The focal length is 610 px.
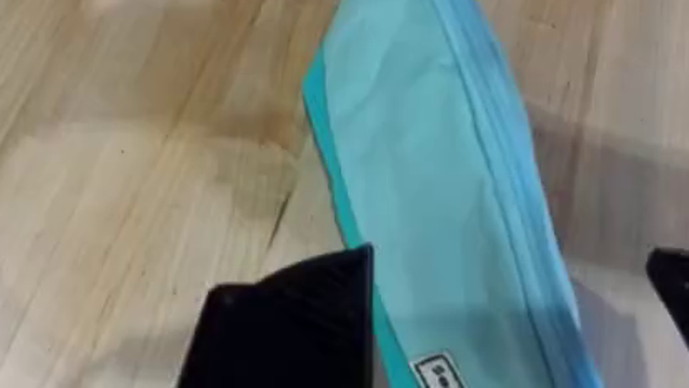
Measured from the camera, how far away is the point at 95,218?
288 mm

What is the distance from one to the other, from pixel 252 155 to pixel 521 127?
0.460 feet

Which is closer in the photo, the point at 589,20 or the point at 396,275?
the point at 396,275

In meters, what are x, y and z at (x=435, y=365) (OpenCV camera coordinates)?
(0.032, 0.060, 0.207)

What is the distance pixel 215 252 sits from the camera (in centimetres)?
28.4

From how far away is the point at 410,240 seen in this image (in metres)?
0.213

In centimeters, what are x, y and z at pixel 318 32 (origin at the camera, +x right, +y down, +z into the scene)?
(-1.3, -8.6, 32.7)

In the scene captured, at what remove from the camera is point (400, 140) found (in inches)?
8.56

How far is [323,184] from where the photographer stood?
11.71 inches

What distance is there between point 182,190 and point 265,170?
0.132ft

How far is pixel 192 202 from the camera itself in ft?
0.959

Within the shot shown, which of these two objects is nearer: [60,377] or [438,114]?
[438,114]

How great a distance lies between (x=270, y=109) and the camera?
0.310 m

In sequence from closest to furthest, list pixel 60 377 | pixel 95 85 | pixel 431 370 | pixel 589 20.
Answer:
pixel 431 370
pixel 60 377
pixel 95 85
pixel 589 20

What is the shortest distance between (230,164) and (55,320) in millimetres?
104

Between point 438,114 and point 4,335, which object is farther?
point 4,335

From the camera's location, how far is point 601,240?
0.958 feet

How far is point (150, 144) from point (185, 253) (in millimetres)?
59

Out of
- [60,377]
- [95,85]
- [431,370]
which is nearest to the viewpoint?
[431,370]

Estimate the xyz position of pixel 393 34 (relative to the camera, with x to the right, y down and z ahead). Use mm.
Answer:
(18, -58, 222)

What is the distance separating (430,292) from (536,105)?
6.01 inches

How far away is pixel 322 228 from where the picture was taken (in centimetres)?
28.9
